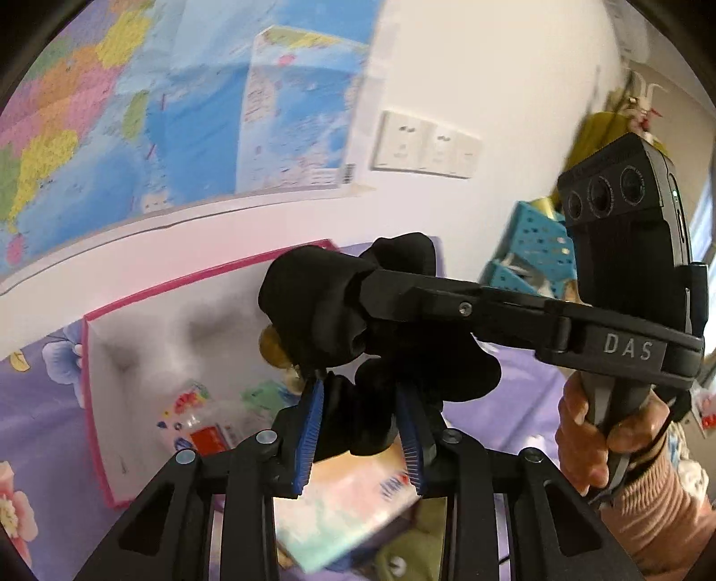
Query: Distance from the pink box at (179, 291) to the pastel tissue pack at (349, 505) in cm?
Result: 23.0
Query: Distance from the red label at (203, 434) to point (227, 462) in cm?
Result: 15.7
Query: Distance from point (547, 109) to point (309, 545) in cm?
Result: 91.2
